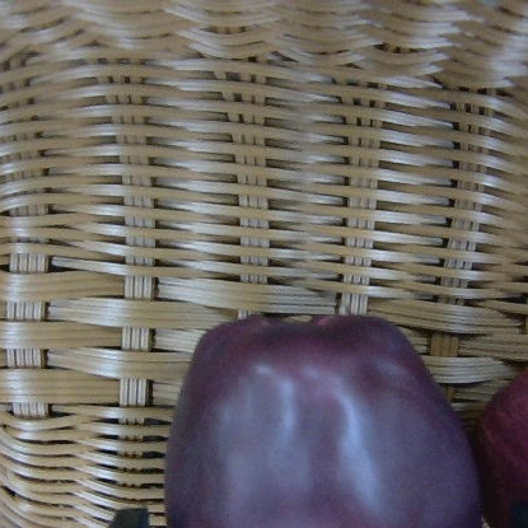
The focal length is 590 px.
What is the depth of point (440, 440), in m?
0.14
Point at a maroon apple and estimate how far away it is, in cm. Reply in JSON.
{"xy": [323, 477], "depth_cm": 12.4}
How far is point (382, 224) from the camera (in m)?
0.18
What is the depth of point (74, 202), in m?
0.17
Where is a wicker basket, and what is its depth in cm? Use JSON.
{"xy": [111, 178], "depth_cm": 16.9}
